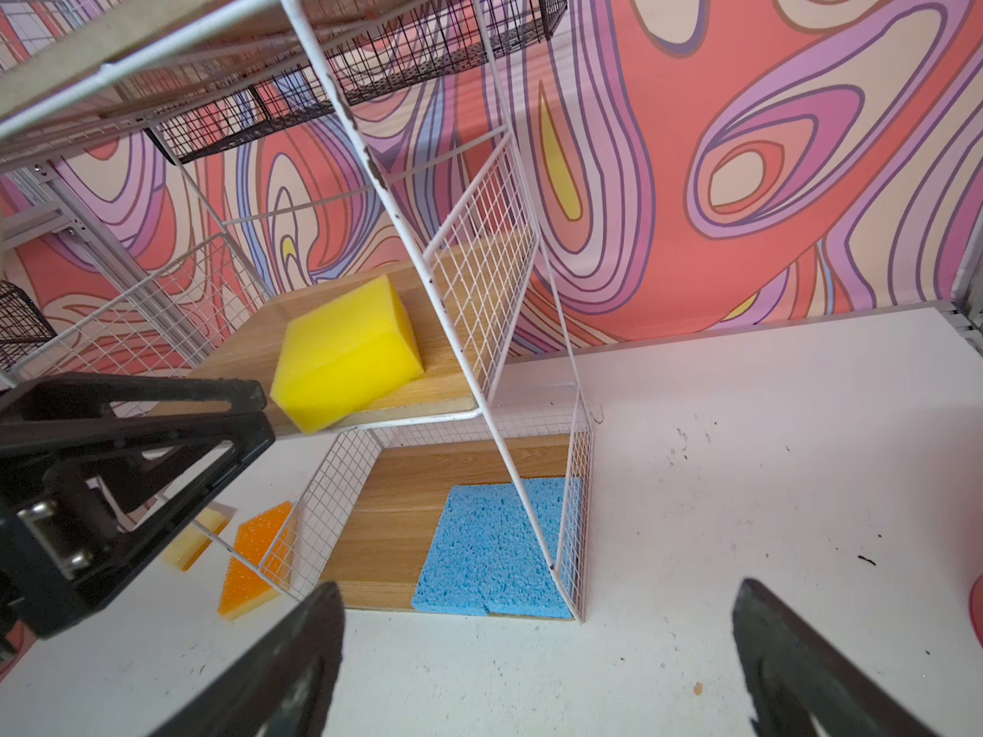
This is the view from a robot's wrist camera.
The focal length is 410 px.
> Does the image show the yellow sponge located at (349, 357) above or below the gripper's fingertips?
In the image, the yellow sponge located at (349, 357) is above the gripper's fingertips.
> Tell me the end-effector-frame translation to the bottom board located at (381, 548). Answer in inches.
Measured from the fingertips in gripper coordinates, the bottom board located at (381, 548) lies 6.3 inches left, 11.1 inches down and 10.3 inches forward.
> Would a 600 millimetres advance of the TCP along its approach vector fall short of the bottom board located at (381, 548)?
No.
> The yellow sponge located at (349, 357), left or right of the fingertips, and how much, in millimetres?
Close to 89 millimetres left.
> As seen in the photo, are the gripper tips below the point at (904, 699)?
No.
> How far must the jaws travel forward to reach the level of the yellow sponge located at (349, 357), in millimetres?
127 millimetres more.
